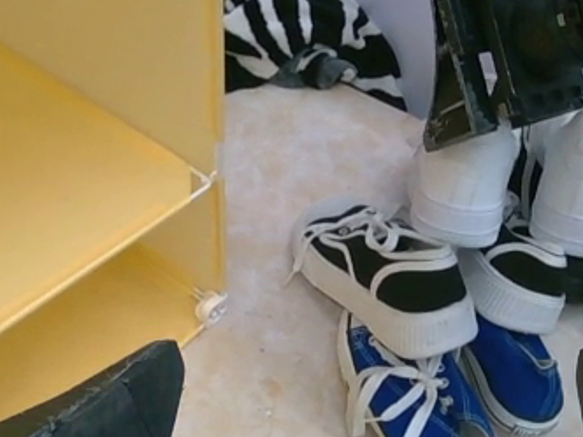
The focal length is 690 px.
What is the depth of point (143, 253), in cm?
64.0
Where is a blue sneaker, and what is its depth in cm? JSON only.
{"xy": [424, 411], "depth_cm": 52.0}
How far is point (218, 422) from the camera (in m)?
0.55
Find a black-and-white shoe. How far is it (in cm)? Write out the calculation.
Location: (392, 276)
Opposite edges: (356, 315), (422, 235)
Span in the image = √((422 - 356)² + (315 - 235)²) = 104 px
Actual span ≈ 8.5 cm
Depth = focal length × actual span / span in the image = 690 × 8.5 / 104 = 56.4 cm
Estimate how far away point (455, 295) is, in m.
0.52
